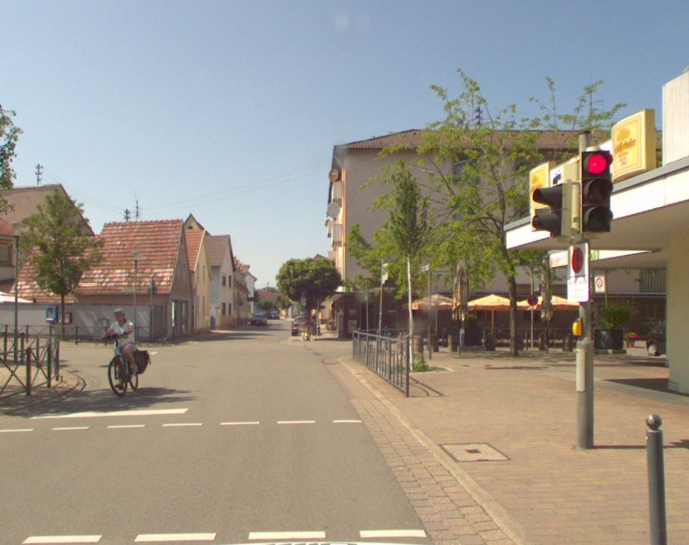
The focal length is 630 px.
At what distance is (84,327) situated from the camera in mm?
33452

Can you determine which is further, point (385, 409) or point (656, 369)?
point (656, 369)

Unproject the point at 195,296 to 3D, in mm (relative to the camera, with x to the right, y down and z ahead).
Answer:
(-10897, 1757, 44069)

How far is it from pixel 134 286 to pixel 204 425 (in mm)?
31699

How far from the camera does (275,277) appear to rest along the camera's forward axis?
38.8 meters

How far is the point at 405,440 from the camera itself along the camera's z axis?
23.5 ft

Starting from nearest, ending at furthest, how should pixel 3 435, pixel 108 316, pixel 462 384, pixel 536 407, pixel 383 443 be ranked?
pixel 383 443, pixel 3 435, pixel 536 407, pixel 462 384, pixel 108 316

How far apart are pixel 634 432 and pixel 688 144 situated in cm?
581

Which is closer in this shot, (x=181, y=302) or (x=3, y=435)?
(x=3, y=435)

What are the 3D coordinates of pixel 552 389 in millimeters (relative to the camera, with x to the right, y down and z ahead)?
(3538, 2027, 11106)

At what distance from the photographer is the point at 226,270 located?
60.1 meters

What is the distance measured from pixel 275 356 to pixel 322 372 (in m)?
6.51

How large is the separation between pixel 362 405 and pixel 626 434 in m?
4.03

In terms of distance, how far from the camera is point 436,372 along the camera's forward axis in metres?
14.5

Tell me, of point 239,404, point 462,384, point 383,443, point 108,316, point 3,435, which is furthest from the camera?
point 108,316

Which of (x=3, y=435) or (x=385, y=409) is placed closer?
(x=3, y=435)

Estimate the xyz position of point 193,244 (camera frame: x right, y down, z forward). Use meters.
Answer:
(-11.67, -2.00, 46.60)

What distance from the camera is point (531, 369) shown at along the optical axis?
15.2m

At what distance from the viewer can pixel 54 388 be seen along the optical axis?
42.7 feet

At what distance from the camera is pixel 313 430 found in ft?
24.7

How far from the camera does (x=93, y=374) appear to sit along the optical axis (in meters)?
16.9

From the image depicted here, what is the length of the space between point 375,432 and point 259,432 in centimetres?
141

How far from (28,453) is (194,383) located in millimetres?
7368
